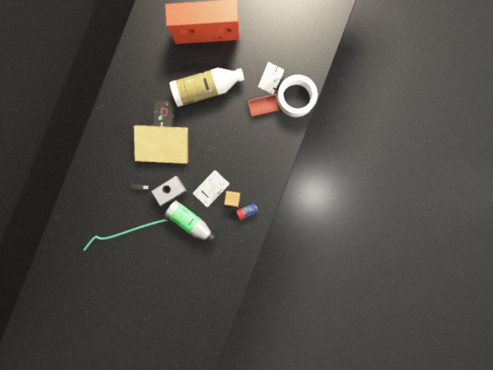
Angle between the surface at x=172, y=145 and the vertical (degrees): 72
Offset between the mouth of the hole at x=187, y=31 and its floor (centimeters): 1.0
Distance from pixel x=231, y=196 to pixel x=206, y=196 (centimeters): 7.6
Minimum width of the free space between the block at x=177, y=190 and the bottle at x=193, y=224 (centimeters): 0.9
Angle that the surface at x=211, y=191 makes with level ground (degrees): 0
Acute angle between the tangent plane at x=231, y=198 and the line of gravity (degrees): 90
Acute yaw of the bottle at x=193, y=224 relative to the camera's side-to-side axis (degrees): 37
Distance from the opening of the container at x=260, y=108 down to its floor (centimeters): 1.2
